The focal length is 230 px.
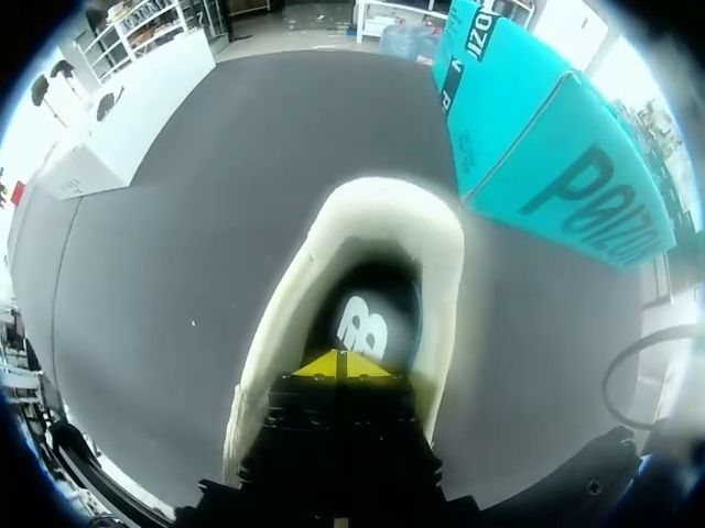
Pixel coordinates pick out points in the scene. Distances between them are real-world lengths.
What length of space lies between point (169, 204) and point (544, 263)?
0.396 meters

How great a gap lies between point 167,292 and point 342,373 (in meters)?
0.175

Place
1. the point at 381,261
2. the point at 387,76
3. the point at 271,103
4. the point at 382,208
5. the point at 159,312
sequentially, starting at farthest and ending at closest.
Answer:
the point at 387,76 > the point at 271,103 > the point at 159,312 > the point at 381,261 > the point at 382,208

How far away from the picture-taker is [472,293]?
0.552 feet

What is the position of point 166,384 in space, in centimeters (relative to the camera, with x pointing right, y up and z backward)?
(-15.9, -10.5, -14.1)

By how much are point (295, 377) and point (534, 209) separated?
0.718 ft

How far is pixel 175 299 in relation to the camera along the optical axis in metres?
0.161

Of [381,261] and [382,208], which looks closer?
[382,208]

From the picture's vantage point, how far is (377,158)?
19.8cm

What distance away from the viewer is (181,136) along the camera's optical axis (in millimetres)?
210

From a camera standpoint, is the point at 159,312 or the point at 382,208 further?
the point at 159,312

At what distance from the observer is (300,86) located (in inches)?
9.06

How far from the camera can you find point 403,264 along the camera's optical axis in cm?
7.9

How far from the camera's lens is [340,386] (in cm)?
7.7

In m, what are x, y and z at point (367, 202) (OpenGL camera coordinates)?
(0.006, 0.017, -0.061)

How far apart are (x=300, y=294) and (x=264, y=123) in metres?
0.220

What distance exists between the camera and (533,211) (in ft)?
0.501
